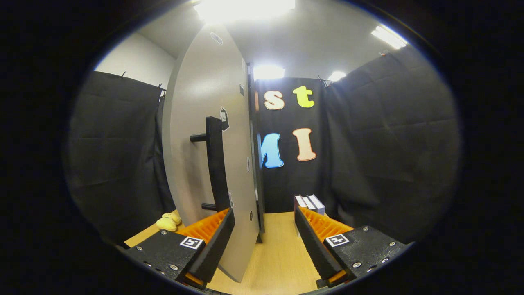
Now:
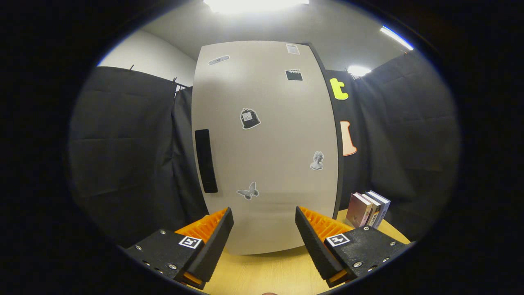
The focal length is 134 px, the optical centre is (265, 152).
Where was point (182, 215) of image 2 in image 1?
[160, 206]
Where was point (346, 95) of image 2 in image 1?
[312, 102]
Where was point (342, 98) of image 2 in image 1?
[307, 106]
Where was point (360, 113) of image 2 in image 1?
[325, 120]
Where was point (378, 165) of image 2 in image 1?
[339, 171]
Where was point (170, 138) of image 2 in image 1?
[153, 139]
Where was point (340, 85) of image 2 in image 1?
[308, 92]
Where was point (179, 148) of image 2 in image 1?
[159, 148]
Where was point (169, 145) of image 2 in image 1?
[152, 145]
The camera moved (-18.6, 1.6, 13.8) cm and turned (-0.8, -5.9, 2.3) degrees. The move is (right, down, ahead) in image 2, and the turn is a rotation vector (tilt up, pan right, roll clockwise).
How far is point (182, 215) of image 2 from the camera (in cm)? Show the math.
Match in image 1: (160, 206)
Lens distortion: too large to triangulate
Depth: about 79.5 cm
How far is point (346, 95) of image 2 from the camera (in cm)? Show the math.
Match in image 1: (312, 102)
Lens distortion: too large to triangulate
Depth: about 94.7 cm
